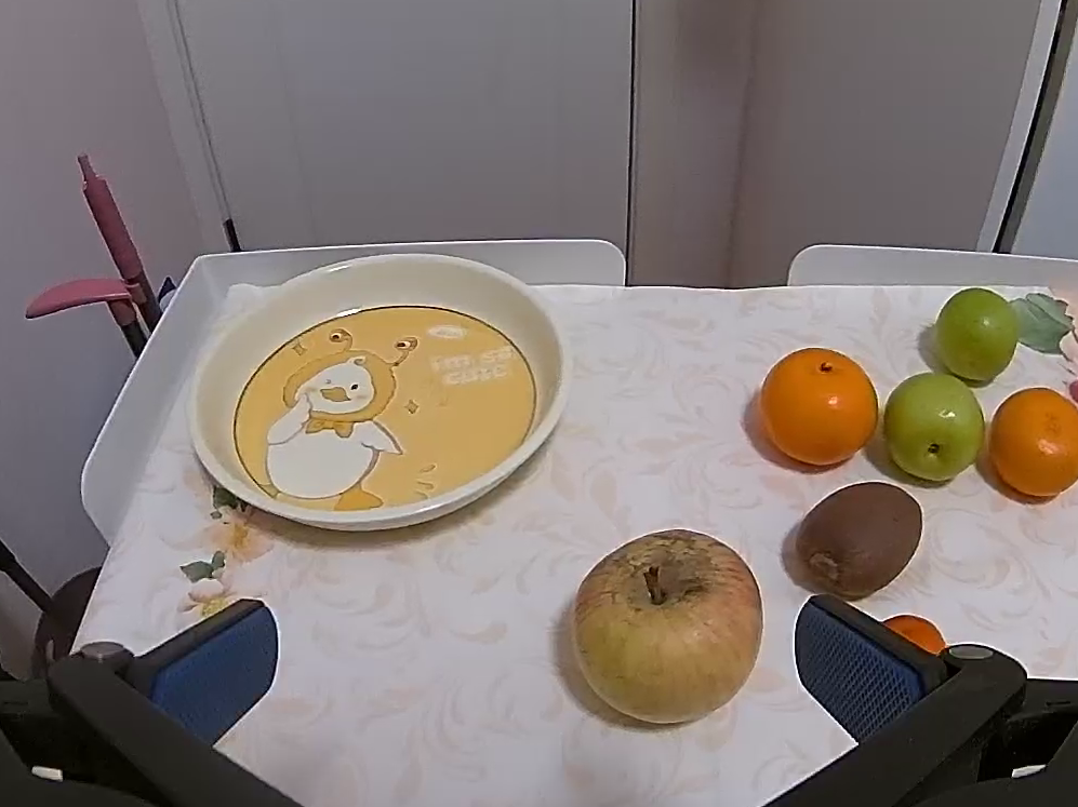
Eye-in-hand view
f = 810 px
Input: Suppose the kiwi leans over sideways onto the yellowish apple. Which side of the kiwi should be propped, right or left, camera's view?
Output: left
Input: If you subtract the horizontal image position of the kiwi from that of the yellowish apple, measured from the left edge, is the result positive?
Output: no
